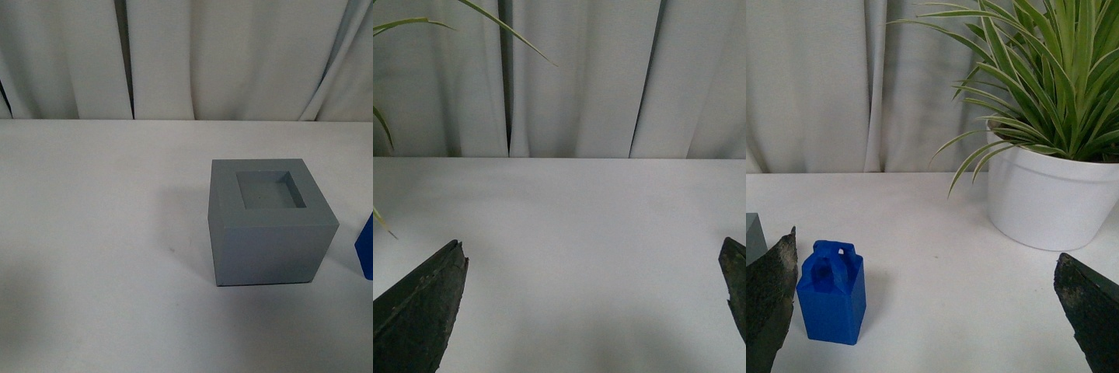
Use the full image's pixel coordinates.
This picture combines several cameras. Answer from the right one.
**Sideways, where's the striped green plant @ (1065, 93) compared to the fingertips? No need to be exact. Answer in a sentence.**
For the fingers to line up with the striped green plant @ (1065, 93), the hand should shift 17 cm to the right.

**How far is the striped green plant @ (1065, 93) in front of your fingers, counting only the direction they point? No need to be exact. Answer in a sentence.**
The approach-axis offset between the TCP and the striped green plant @ (1065, 93) is 24 cm.

